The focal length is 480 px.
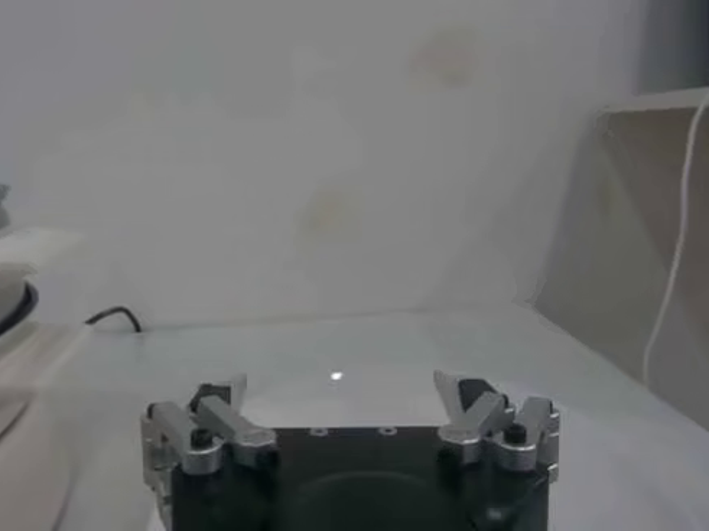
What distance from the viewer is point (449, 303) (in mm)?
669

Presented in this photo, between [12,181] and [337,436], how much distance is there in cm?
62.1

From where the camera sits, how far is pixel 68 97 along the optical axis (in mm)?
560

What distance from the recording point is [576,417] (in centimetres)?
40.6

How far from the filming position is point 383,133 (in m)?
0.602

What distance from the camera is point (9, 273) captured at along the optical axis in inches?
8.22

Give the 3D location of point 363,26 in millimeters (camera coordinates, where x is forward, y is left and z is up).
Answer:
(567, -9, 282)

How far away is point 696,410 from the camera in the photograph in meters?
0.764

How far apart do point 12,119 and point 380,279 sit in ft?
1.673

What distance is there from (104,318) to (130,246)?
0.106 m

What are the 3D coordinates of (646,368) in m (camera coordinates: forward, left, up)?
(0.725, -0.427, -0.152)

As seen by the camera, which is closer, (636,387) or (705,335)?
(636,387)

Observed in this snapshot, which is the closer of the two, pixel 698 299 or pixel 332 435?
pixel 332 435

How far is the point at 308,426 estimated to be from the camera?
39.8cm

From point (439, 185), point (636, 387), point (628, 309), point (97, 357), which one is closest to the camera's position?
point (636, 387)

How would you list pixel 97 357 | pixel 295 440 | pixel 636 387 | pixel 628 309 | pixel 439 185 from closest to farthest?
1. pixel 295 440
2. pixel 636 387
3. pixel 97 357
4. pixel 439 185
5. pixel 628 309

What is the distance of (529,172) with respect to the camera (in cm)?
64.1

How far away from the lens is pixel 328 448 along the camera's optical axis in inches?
6.06

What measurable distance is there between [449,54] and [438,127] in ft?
0.283

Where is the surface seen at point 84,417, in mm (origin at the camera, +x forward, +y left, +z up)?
(419, 251, -141)

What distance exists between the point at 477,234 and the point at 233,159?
335 millimetres

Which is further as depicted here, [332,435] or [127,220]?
[127,220]

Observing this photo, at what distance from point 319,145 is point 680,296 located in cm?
56.8
